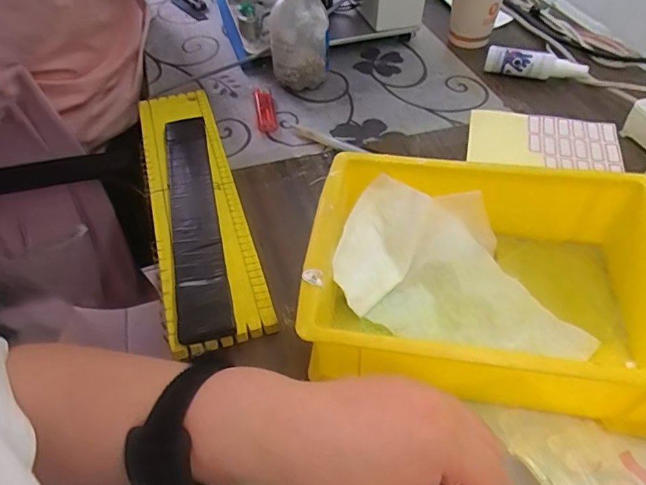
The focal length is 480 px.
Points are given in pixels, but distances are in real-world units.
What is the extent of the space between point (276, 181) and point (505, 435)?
0.304m

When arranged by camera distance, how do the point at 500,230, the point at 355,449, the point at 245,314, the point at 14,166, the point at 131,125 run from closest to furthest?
the point at 355,449, the point at 245,314, the point at 500,230, the point at 14,166, the point at 131,125

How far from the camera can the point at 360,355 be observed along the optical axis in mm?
283

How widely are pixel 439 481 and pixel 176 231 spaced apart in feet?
0.954

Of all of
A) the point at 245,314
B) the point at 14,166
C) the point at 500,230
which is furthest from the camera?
the point at 14,166

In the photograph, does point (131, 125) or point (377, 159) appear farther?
point (131, 125)

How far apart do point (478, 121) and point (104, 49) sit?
0.476m

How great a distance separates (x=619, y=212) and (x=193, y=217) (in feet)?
1.137

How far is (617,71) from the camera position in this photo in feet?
1.971

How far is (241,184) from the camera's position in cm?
49.4

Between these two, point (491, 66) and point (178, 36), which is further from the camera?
point (178, 36)

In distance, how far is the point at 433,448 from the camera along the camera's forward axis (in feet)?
0.697

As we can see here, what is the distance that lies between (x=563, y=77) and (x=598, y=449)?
44.2cm

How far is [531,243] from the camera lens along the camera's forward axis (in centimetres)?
41.1

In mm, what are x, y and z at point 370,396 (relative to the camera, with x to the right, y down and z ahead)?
(23, 76, 237)

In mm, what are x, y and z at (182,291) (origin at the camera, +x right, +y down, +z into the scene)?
(-108, 38, 367)

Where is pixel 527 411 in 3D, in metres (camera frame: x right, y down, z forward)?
(0.136, 0.112, 0.325)

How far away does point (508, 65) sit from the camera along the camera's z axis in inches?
23.26

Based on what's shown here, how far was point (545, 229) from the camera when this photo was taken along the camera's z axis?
1.334ft

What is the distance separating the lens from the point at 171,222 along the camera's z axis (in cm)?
41.9

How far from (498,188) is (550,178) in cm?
3.8

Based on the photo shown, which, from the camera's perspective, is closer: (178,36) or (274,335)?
(274,335)

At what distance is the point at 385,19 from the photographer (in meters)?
0.631
